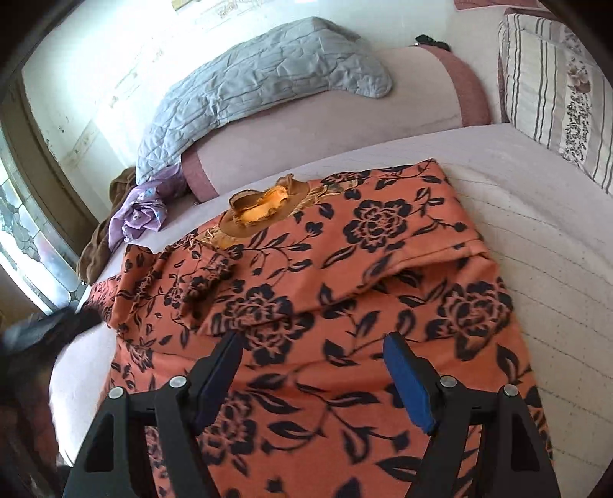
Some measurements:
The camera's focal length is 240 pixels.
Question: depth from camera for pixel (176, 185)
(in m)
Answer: Approximately 0.557 m.

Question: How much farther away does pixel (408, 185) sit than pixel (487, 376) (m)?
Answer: Approximately 0.126 m.

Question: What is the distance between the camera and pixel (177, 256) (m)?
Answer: Approximately 0.353 m.

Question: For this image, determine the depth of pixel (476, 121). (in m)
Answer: Approximately 0.331 m.

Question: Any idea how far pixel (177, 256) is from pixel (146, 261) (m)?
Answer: Approximately 0.106 m.

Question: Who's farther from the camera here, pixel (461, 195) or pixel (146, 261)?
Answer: Pixel (146, 261).

